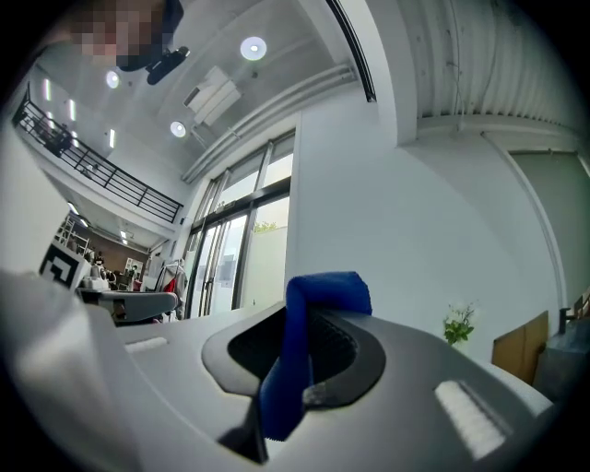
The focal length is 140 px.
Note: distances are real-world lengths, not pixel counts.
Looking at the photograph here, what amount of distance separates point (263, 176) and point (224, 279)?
1.855 meters

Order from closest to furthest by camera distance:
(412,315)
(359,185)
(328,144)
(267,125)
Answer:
(412,315) < (359,185) < (328,144) < (267,125)

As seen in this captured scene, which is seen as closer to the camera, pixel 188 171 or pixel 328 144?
pixel 328 144

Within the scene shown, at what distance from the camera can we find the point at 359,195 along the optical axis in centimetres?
101.1

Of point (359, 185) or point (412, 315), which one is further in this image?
point (359, 185)

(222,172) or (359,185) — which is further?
(222,172)

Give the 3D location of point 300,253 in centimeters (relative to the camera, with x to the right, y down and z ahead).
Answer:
(2.8, 15.5, 109.1)

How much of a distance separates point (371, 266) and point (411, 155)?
99.4 cm

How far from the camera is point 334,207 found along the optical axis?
1.087 meters

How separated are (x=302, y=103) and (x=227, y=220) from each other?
9.124 ft

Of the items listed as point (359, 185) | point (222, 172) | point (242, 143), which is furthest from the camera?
point (222, 172)

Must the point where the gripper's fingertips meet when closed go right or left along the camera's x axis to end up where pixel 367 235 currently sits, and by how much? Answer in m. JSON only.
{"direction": "right", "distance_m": 0.476}

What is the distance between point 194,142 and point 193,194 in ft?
5.565

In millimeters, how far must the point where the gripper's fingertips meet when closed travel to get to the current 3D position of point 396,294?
860

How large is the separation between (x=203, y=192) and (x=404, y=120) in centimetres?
482.8

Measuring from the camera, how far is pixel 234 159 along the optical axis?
336.3cm

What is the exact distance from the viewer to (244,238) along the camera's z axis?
1.908 m

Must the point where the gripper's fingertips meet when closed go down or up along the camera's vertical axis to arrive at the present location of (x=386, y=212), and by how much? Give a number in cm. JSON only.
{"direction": "up", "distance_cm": 19.7}

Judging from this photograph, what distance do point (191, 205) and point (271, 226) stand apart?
3.214m

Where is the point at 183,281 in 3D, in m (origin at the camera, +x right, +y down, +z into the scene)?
(-2.325, 0.988, 2.312)

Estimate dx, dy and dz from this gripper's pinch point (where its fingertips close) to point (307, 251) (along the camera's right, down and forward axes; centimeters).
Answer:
(8.4, 8.4, 96.2)

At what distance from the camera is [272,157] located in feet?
8.911

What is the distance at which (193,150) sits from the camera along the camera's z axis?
3.594 meters

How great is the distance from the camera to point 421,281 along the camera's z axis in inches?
24.32

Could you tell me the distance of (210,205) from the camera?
313.4 centimetres

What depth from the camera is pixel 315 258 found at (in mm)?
1011

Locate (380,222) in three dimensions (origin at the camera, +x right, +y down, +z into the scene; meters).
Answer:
(0.559, -0.073, 0.862)
